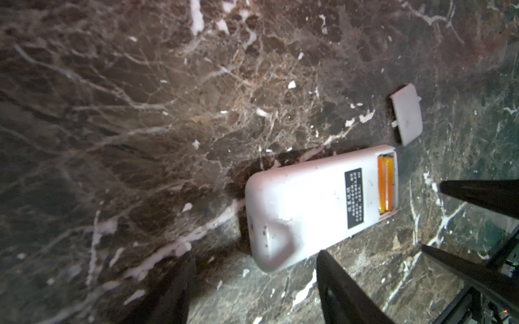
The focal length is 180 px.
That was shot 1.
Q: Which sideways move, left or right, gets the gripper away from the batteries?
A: left
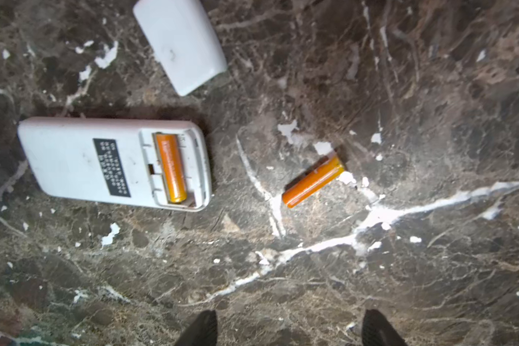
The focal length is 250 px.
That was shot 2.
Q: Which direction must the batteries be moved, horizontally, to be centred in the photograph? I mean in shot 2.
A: right
